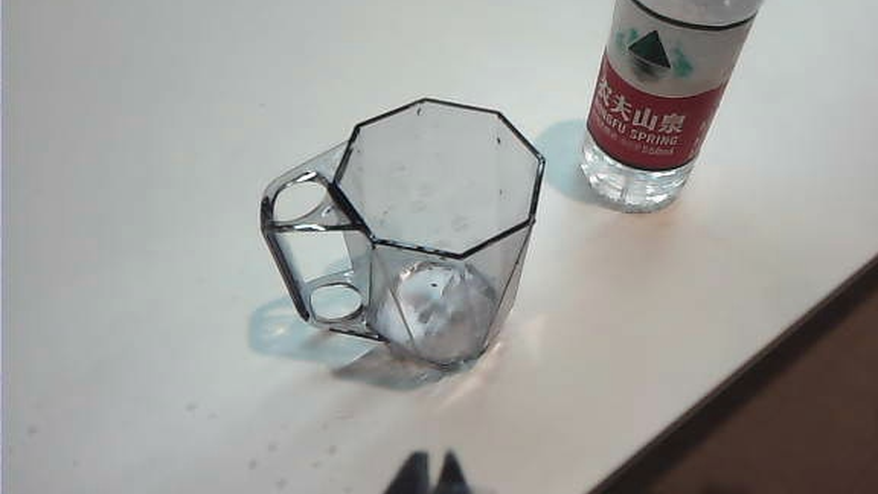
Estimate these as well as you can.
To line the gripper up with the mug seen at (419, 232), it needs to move 0.03 m to the left.
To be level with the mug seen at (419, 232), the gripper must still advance 0.21 m.
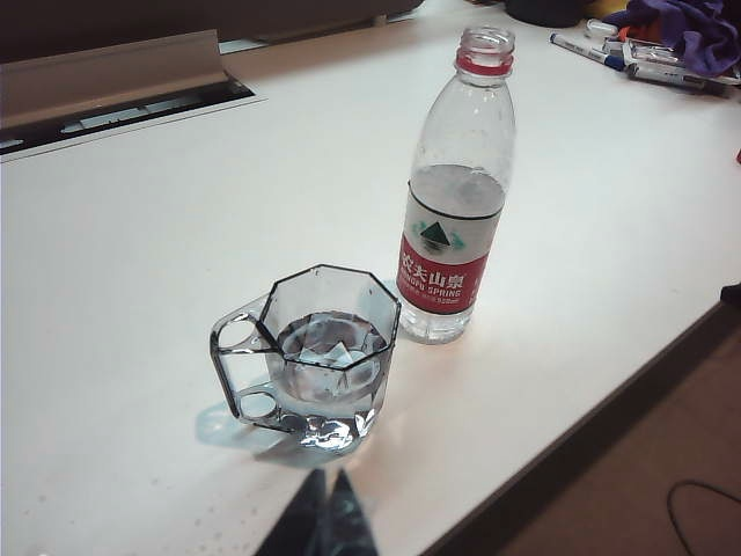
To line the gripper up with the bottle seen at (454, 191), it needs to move 0.05 m to the right.
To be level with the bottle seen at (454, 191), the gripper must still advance 0.24 m.
